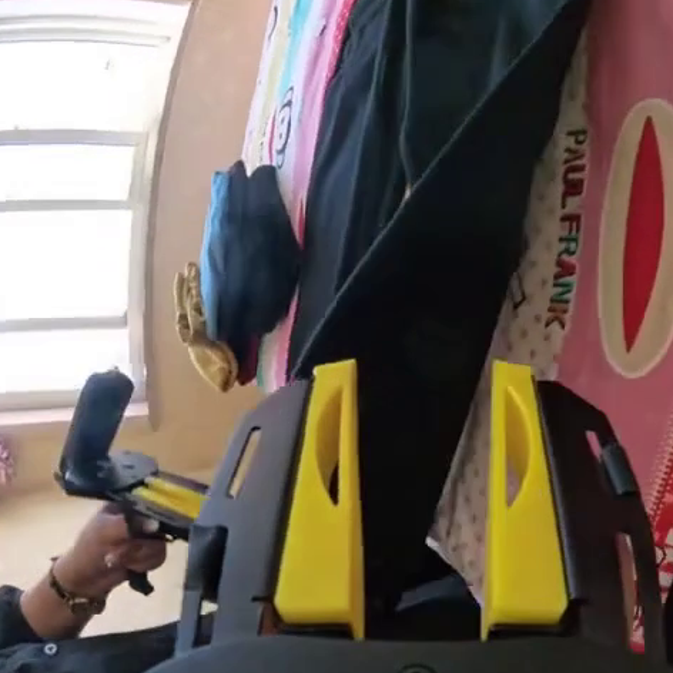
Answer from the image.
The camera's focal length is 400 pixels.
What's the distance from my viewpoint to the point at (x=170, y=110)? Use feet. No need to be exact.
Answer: 5
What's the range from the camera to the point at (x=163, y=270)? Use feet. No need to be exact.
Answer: 5
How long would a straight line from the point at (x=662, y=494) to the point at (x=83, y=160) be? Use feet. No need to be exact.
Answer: 7
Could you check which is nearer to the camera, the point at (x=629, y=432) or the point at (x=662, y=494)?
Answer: point at (x=662, y=494)
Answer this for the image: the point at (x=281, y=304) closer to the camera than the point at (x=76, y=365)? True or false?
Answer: true
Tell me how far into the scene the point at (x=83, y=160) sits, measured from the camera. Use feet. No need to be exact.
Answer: 5
